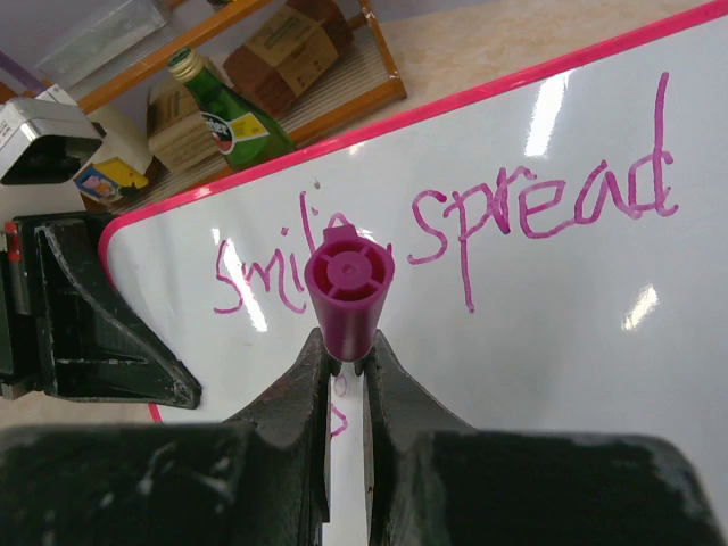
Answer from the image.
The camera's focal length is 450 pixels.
As seen in the photo, which lies farther from the camera: point (342, 107) or point (490, 337)? -> For point (342, 107) versus point (490, 337), the deeper object is point (342, 107).
the depth at point (486, 270) (meters)? Round it. -> The distance from the camera to point (486, 270) is 0.19 meters.
Tell me how far into the scene point (93, 461) sits, measured from the camera. I need it in meters. Round it. -> Point (93, 461) lies at roughly 0.03 meters from the camera.
Of the two, point (367, 148) and point (281, 24), which is closest to the camera? -> In the comparison between point (367, 148) and point (281, 24), the closer to the camera is point (367, 148).
what's the real distance point (93, 461) to point (279, 238)
I need it in meters. Round it. -> Going straight from point (93, 461) to point (279, 238) covers 0.18 meters.
I'd like the distance from the camera to point (279, 238). I need it in meters. Round it. -> The depth of point (279, 238) is 0.21 meters.
Based on this photo, what's the distance between point (367, 148) and point (281, 24) (meters)? Round it. -> The vector from point (367, 148) to point (281, 24) has a length of 0.46 meters.
